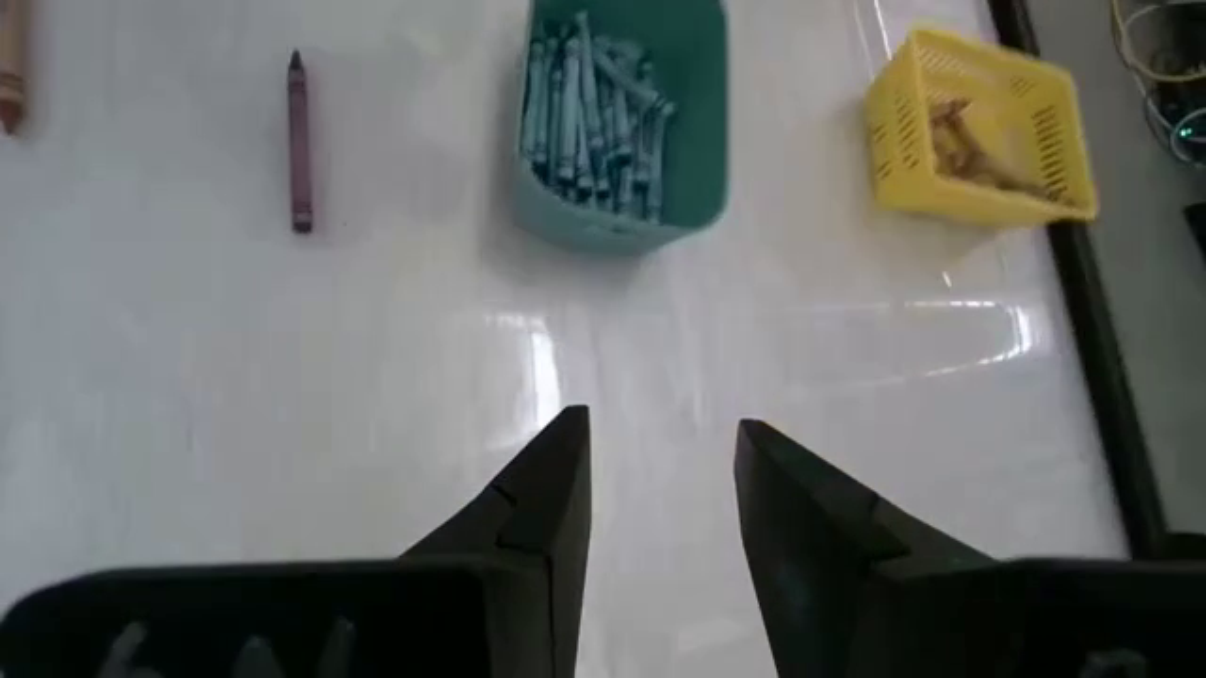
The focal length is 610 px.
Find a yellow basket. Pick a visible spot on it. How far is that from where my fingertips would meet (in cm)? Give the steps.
Where the fingertips would meet: pixel (668, 446), depth: about 10.9 cm
Yellow basket: pixel (1020, 115), depth: about 45.8 cm
Forward = object depth - fingertip depth = 45.8 - 10.9 = 34.9 cm
Right of the fingertips: about 30.3 cm
Down from the fingertips: about -19.3 cm
Total distance = sqrt(forward^2 + right^2 + down^2) = sqrt(34.9^2 + 30.3^2 + (-19.3)^2) = 50.1 cm
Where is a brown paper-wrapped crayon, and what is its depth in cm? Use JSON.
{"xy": [14, 85], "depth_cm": 24.4}
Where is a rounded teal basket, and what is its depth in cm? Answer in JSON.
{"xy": [692, 29], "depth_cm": 34.1}
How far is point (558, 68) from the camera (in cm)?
33.0
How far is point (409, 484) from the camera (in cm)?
26.9
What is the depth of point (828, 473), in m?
0.08
